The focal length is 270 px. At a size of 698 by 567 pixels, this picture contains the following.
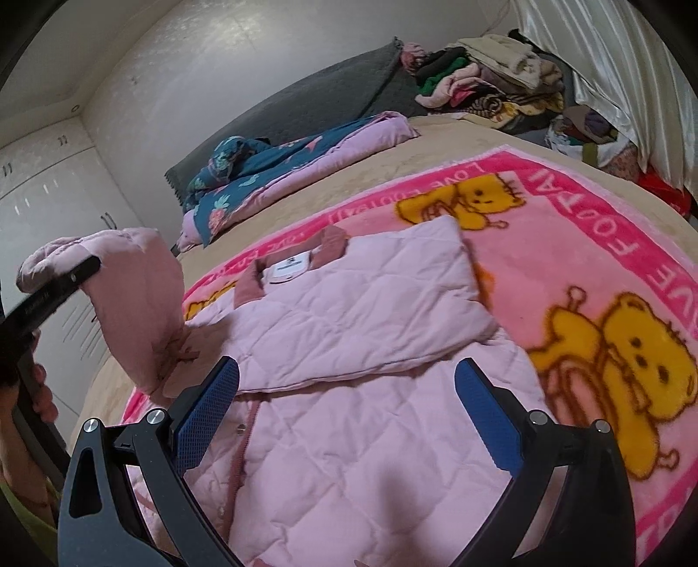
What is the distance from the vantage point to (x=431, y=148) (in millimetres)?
792

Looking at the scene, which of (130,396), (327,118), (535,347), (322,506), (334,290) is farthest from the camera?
(327,118)

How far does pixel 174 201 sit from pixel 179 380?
2.46 meters

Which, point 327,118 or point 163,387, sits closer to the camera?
point 163,387

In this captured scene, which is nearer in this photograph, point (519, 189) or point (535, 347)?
point (535, 347)

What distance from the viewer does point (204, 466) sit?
20.8 centimetres

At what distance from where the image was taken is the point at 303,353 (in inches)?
9.65

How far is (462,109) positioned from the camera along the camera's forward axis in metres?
1.14

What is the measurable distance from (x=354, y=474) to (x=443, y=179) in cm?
54.8

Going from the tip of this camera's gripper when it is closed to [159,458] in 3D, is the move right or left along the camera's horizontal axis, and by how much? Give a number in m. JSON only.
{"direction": "left", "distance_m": 0.050}

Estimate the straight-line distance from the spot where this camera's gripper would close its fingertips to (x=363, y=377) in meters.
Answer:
0.11

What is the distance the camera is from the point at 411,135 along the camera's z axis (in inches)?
39.89

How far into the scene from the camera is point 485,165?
0.49 metres

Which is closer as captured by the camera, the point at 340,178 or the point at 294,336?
the point at 294,336

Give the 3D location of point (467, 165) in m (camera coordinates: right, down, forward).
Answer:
(0.274, -0.274, 0.524)

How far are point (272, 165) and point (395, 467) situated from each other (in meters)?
1.42

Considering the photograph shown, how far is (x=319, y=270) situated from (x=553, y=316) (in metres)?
0.28

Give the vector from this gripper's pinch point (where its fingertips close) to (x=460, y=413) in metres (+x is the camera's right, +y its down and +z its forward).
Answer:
(0.078, 0.053, 0.032)

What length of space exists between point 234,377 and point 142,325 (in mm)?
298

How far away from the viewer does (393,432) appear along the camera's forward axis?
17.6 centimetres

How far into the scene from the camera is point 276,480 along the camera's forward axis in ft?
0.58

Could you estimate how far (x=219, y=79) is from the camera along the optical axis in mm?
1491

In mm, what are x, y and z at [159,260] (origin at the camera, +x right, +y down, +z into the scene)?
(-264, -36, 307)

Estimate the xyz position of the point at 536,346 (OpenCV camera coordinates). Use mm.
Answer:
(164, 53, 186)

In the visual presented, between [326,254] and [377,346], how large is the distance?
224mm

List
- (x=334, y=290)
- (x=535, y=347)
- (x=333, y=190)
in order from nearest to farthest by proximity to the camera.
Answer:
(x=535, y=347) → (x=334, y=290) → (x=333, y=190)

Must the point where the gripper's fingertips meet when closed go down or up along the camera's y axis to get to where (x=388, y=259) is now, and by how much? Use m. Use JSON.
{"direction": "up", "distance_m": 0.066}
